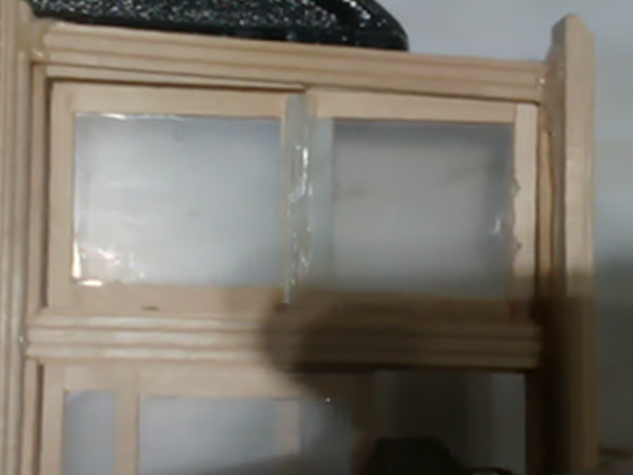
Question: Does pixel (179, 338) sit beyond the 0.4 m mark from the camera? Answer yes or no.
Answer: No.

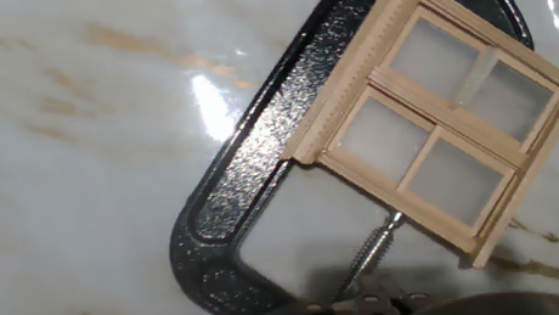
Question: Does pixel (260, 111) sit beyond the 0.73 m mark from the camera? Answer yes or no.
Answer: No.

